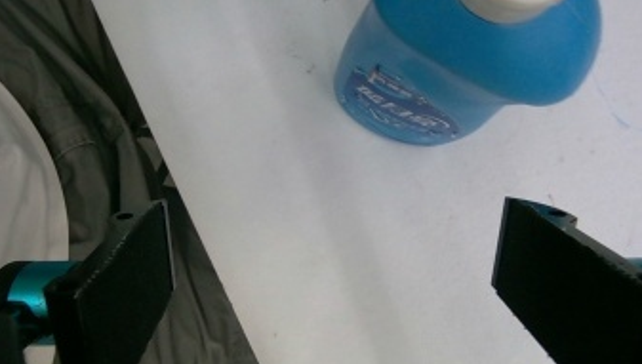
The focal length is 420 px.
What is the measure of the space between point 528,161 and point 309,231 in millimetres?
162

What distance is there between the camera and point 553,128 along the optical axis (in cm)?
30.4

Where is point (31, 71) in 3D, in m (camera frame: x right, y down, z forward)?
(-0.225, -0.086, 0.306)

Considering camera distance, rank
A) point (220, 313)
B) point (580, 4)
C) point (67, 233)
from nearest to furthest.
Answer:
point (580, 4) → point (67, 233) → point (220, 313)

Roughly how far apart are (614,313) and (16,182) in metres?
0.318

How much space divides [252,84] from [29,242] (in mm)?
190

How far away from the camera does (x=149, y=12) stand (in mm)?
296

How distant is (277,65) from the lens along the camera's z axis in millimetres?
298

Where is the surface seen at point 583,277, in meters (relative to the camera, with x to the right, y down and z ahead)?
(0.047, 0.017, 0.078)

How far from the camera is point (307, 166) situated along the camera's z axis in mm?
297

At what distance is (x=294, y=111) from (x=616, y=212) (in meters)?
0.237

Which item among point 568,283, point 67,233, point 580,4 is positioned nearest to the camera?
point 568,283

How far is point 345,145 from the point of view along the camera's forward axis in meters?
0.298

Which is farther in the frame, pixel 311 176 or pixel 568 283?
pixel 311 176

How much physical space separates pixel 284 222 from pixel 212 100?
4.02 inches

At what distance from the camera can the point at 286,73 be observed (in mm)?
298

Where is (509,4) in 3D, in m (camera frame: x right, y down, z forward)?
(0.050, -0.048, 0.116)

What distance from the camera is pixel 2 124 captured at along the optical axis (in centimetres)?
27.1

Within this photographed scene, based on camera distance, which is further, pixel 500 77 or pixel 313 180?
pixel 313 180

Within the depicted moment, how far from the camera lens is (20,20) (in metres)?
0.308

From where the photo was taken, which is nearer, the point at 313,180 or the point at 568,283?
the point at 568,283

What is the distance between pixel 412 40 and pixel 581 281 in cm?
9.3

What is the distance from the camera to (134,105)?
0.348m
